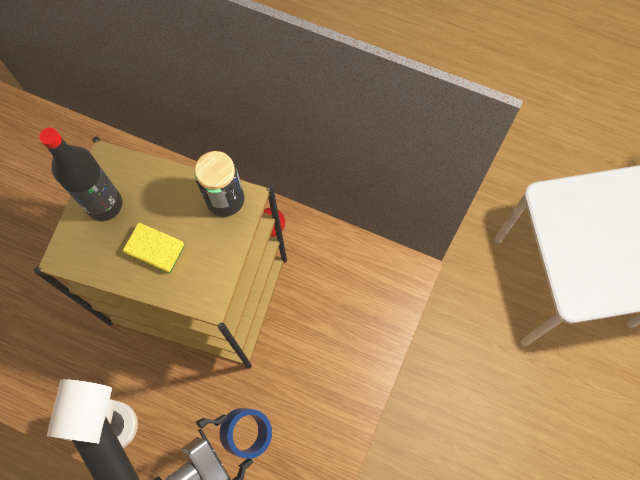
The sponge @ x=154, y=247 has a depth from the camera of 1.4m.
The jar @ x=219, y=183 sits 1.3m from the camera.
Of the bottle @ x=82, y=177 and the surface at x=153, y=30, the one sitting further away is the surface at x=153, y=30.
Out of the surface at x=520, y=46 and the surface at x=95, y=462, the one further from the camera is the surface at x=520, y=46.
The distance separating the bottle @ x=82, y=177 and the sponge @ x=154, y=247 is roughly 0.2m.
Checking the surface at x=128, y=139 against the surface at x=494, y=370, the one with less depth is the surface at x=128, y=139.
